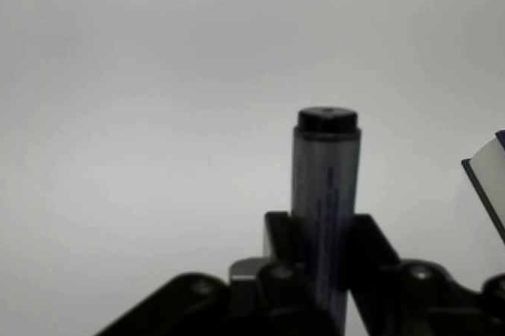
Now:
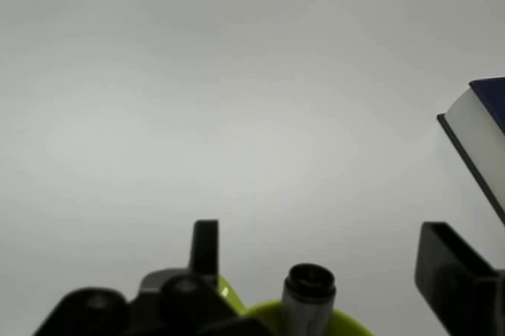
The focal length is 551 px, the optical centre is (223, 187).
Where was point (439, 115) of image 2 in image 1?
[464, 161]
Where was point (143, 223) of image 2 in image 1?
[157, 270]
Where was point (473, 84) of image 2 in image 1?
[499, 134]
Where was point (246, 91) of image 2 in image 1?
[268, 132]
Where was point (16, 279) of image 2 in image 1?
[33, 324]
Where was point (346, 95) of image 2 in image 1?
[369, 137]
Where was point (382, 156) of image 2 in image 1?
[401, 203]
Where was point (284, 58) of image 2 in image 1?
[308, 96]
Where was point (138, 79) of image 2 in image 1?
[161, 119]
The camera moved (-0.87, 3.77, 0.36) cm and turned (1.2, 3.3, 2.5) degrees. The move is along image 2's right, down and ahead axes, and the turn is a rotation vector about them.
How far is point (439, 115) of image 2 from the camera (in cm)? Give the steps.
Match in image 1: (464, 161)
Lens distortion: small
Corrected for the turn = (464, 161) rotated by (-1.2, -3.3, -2.5) degrees = (426, 163)
Parallax in y = 163 − 115 = 48 px
Pixels from centre = 163 − 187 = -24 px
Depth = (focal length × move down − pixels from centre × move ahead) ÷ parallax = (551 × 3.77 − (-24) × 0.36) ÷ 48 = (2077.27 − (-8.64)) ÷ 48 = 2085.91 ÷ 48 = 43.5 cm
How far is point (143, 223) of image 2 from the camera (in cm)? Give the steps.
Match in image 1: (157, 270)
Lens distortion: small
Corrected for the turn = (157, 270) rotated by (-1.2, -3.3, -2.5) degrees = (128, 286)
Parallax in y = 286 − 223 = 63 px
Pixels from centre = 286 − 187 = 99 px
Depth = (focal length × move down − pixels from centre × move ahead) ÷ parallax = (551 × 3.77 − 99 × 0.36) ÷ 63 = (2077.27 − 35.64) ÷ 63 = 2041.63 ÷ 63 = 32.4 cm
